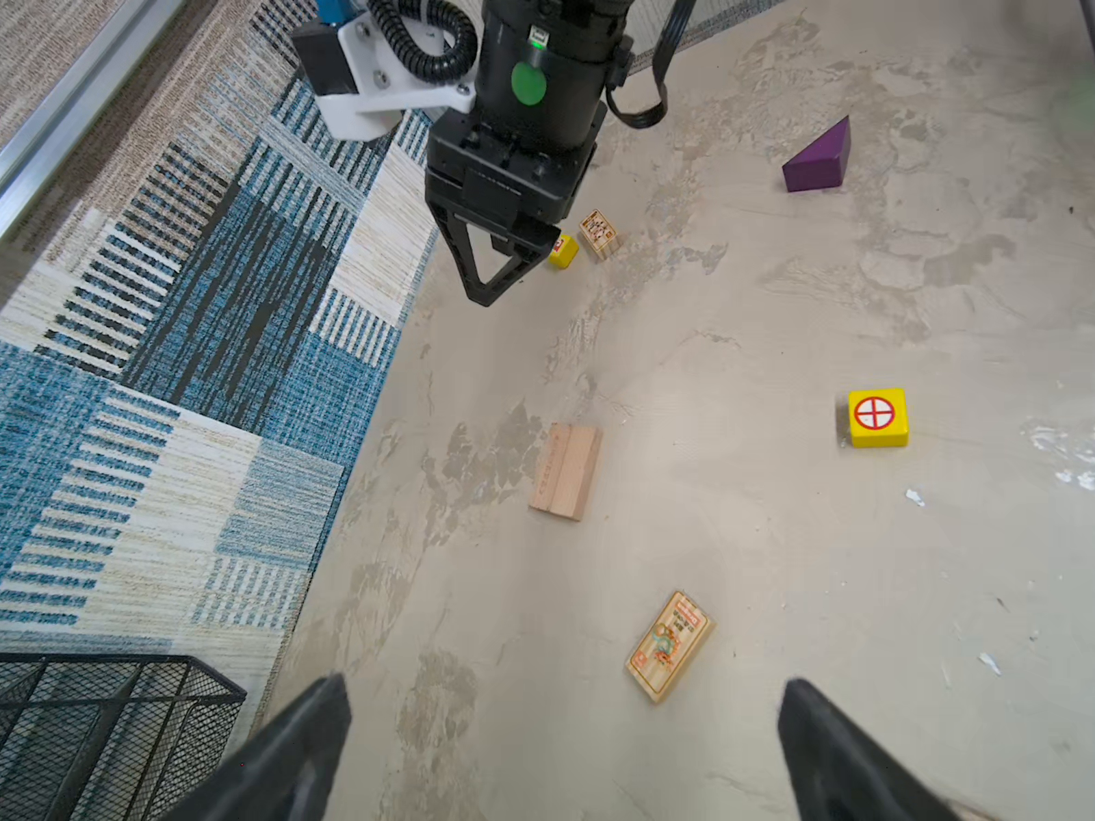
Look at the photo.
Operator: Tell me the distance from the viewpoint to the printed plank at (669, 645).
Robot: ~0.300 m.
